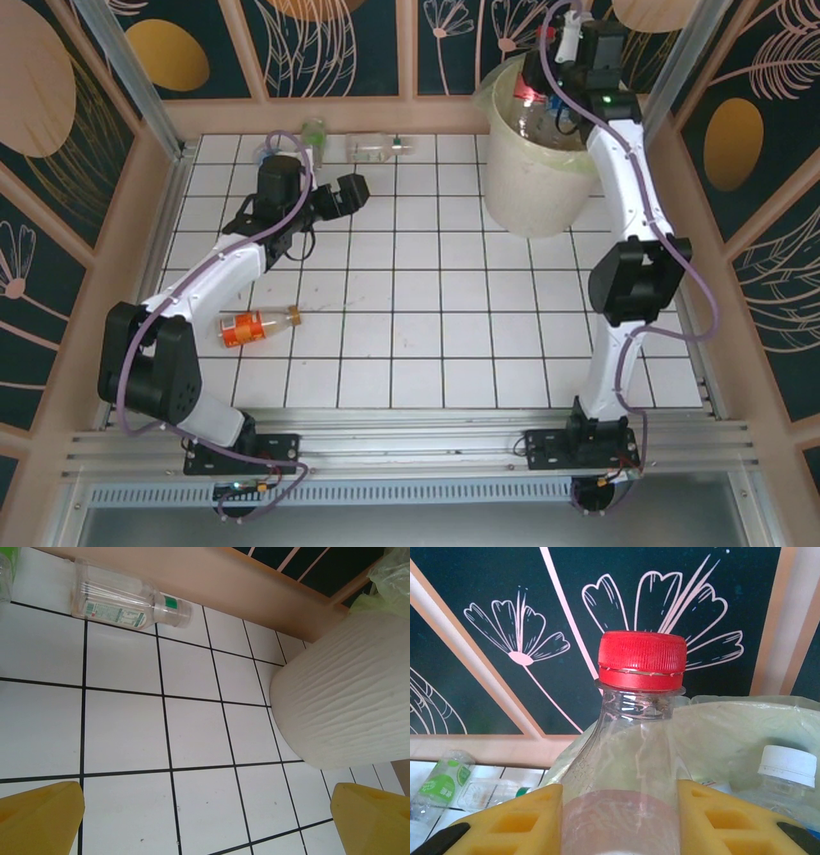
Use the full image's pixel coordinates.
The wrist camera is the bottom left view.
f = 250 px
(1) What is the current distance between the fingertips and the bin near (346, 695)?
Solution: 309 millimeters
